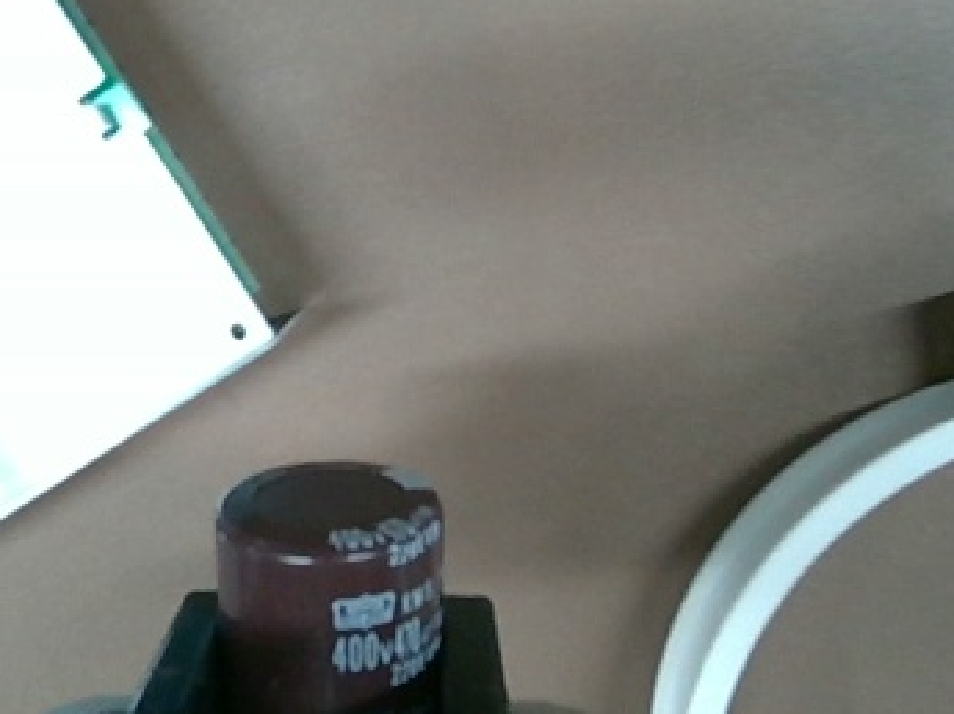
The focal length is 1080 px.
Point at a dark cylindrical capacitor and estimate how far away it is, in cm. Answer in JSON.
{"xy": [327, 546], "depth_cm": 12.9}
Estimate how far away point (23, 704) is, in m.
0.236
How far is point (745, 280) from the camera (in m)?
0.220
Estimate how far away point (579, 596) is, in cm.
22.9
